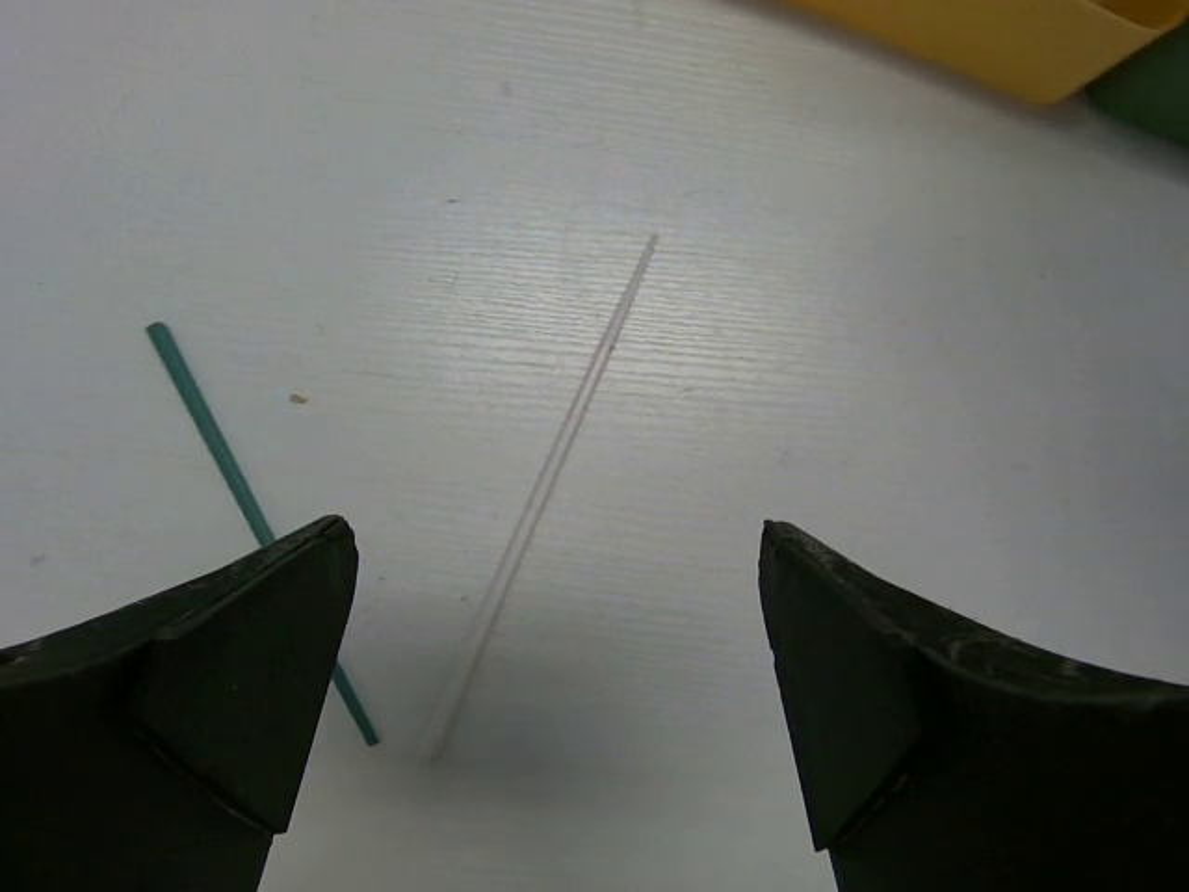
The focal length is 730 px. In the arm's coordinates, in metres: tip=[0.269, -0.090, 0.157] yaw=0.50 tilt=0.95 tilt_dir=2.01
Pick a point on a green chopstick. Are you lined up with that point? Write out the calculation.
Green chopstick: pixel (158, 333)
Going straight down, the gripper lands at: (538, 515)
Error right in the picture ≈ -0.152 m
Error up in the picture ≈ 0.072 m
Picture right, in the arm's axes = (cos(yaw), sin(yaw)) = (cos(0.50), sin(0.50)) = (0.878, 0.479)
Picture up, in the arm's axes = (-sin(yaw), cos(yaw)) = (-0.479, 0.878)
Move = error right × picture right + error up × picture up = -0.152 × (0.878, 0.479) + 0.072 × (-0.479, 0.878) = (-0.168, -0.010) m
Target = tip + move = (0.269, -0.090) + (-0.168, -0.010) = (0.101, -0.100) m
Distance to move = √((-0.168)² + (-0.010)²) = 0.168 m
Lined up (within 0.02 m)? 0.168 ≥ 0.02, so no
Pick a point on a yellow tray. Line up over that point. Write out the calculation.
Yellow tray: pixel (1037, 51)
Going straight down, the gripper lands at: (538, 515)
Error right in the picture ≈ 0.191 m
Error up in the picture ≈ 0.181 m
Picture right, in the arm's axes = (cos(yaw), sin(yaw)) = (cos(0.50), sin(0.50)) = (0.878, 0.479)
Picture up, in the arm's axes = (-sin(yaw), cos(yaw)) = (-0.479, 0.878)
Move = error right × picture right + error up × picture up = 0.191 × (0.878, 0.479) + 0.181 × (-0.479, 0.878) = (0.081, 0.250) m
Target = tip + move = (0.269, -0.090) + (0.081, 0.250) = (0.350, 0.160) m
Distance to move = √(0.081² + 0.250²) = 0.263 m
Lined up before the move (within 0.02 m)? 0.263 ≥ 0.02, so no
